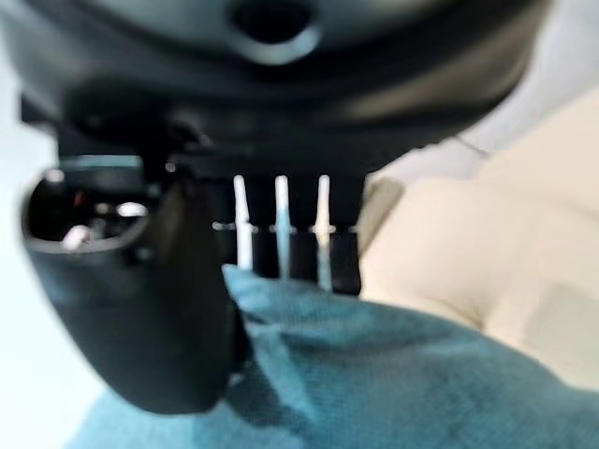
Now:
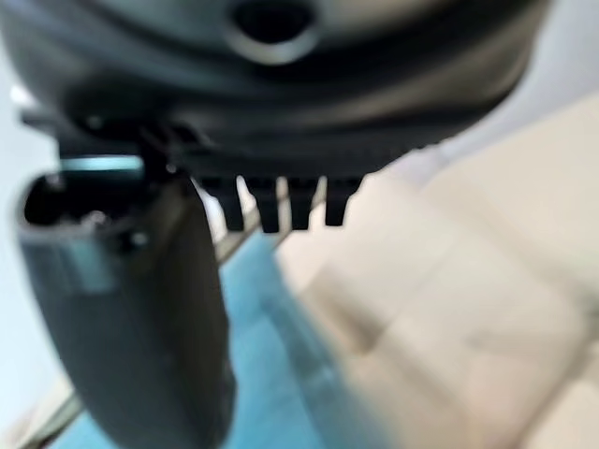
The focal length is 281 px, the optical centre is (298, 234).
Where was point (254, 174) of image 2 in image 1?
on the gripper
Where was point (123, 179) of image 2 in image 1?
on the gripper
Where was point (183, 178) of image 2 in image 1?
on the gripper
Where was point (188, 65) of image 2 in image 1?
on the gripper
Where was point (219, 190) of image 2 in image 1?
on the gripper
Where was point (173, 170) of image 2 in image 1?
on the gripper
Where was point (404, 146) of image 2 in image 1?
on the gripper
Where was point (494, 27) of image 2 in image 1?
on the gripper
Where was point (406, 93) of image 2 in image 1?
on the gripper
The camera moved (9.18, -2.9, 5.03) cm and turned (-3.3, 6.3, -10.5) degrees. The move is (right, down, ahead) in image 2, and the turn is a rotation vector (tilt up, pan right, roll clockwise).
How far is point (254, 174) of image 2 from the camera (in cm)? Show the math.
Match in image 1: it moves with the camera, so can't triangulate
Estimated depth ≈ 8.2 cm
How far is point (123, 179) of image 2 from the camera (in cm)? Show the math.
Match in image 1: it moves with the camera, so can't triangulate
Estimated depth ≈ 6.7 cm
